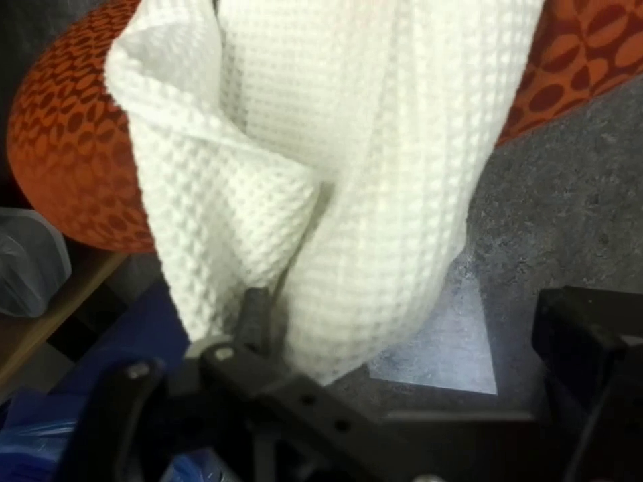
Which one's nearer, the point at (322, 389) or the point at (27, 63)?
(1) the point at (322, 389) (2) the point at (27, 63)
(1) the point at (322, 389)

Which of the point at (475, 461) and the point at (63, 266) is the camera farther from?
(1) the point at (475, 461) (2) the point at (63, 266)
(2) the point at (63, 266)

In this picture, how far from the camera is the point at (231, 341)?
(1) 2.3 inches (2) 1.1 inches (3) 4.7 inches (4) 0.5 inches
(3) 4.7 inches

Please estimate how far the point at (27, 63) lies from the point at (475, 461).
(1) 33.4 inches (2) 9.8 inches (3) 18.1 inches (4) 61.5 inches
(4) 61.5 inches

